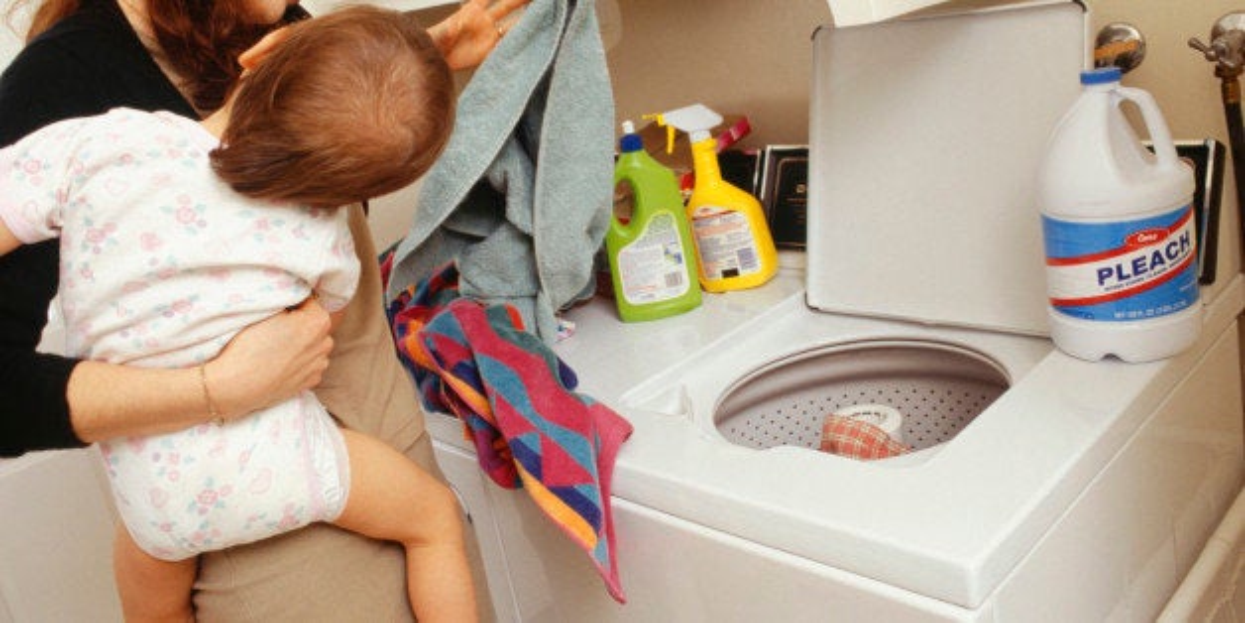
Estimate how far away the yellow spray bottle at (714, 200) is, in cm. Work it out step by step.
Edges: (695, 104), (748, 290)
Real size ≈ 40.3 cm
Apparent size = √((748 - 695)² + (290 - 104)²) = 193 px
Focal length ≈ 980 px
Depth = focal length × real size / apparent size = 980 × 40.3 / 193 = 204.6 cm
